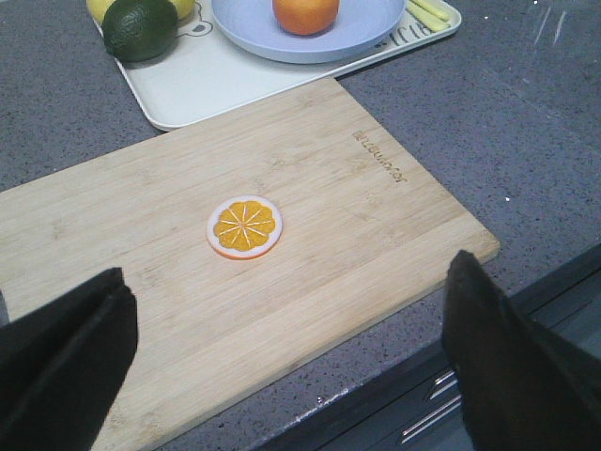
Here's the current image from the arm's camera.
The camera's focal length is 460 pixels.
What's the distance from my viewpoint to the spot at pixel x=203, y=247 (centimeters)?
~34.1 centimeters
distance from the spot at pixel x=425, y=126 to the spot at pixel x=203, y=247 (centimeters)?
~23.7 centimeters
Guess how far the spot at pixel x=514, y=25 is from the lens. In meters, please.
~0.541 meters
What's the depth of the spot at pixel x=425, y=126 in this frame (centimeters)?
~43.6 centimeters
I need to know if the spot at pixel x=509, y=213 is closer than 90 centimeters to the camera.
yes
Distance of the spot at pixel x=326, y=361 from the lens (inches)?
~11.6 inches
